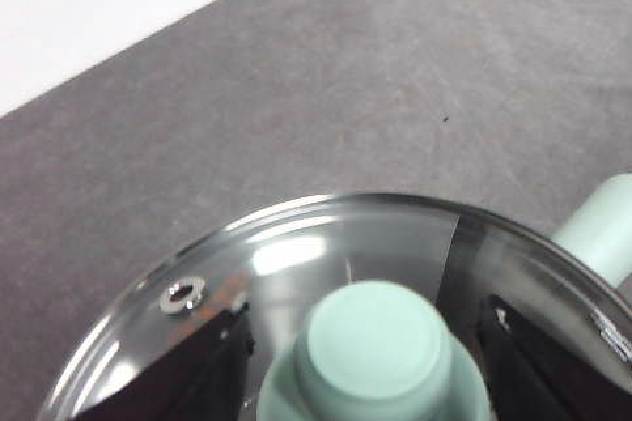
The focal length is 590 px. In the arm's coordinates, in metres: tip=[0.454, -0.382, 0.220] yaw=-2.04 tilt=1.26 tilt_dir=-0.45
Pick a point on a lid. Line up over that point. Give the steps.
Lid: at (281, 258)
Spot straight below the gripper: (370, 317)
Gap right in the picture ~ -0.032 m
Gap up in the picture ~ 0.061 m
Picture right, in the arm's axes = (cos(yaw), sin(yaw)) = (cos(-2.04), sin(-2.04)) = (-0.452, -0.892)
Picture up, in the arm's axes = (-sin(yaw), cos(yaw)) = (0.892, -0.452)
Move = gap right * picture right + gap up * picture up = -0.032 * (-0.452, -0.892) + 0.061 * (0.892, -0.452) = (0.069, 0.001) m
Goal = tip + move = (0.454, -0.382) + (0.069, 0.001) = (0.523, -0.381) m
Distance to move = sqrt(0.069**2 + 0.001**2) = 0.069 m
Lined up already (within 0.02 m)? 0.069 >= 0.02, so no
